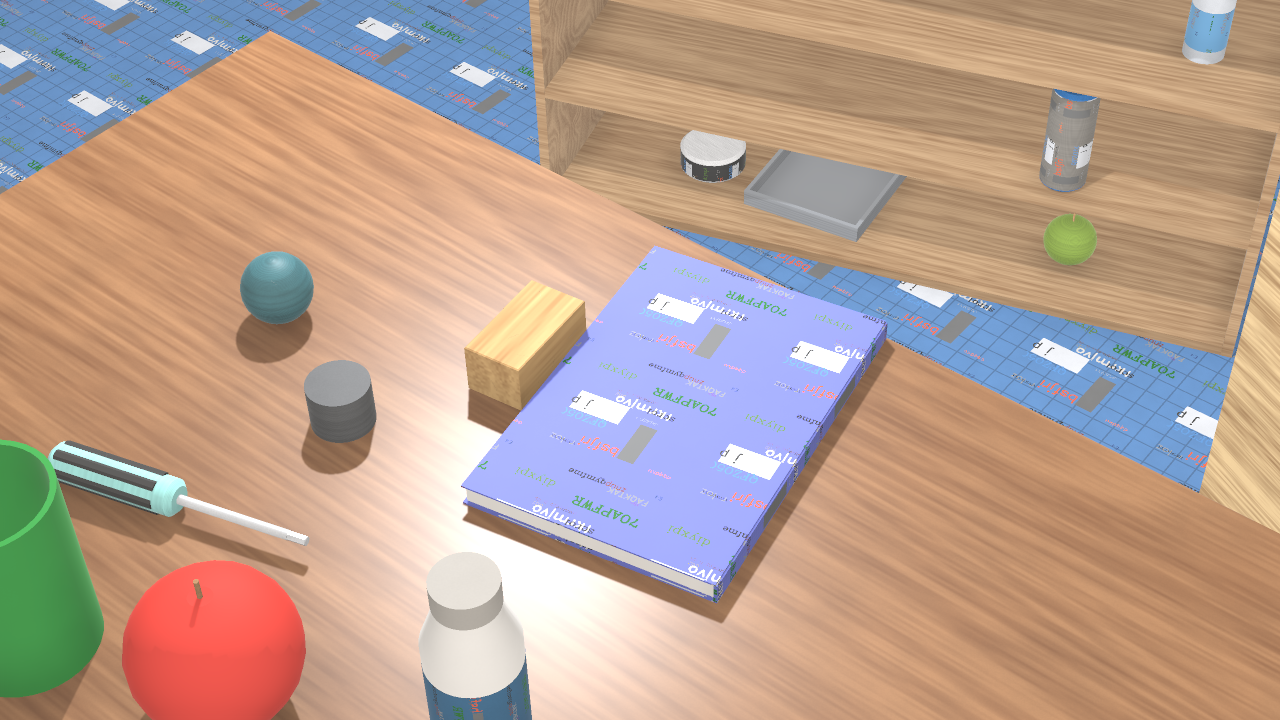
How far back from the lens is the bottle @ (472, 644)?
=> 769 mm
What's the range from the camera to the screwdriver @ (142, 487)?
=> 945 mm
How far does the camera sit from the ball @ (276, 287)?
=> 1031 mm
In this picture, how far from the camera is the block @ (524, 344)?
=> 999 mm
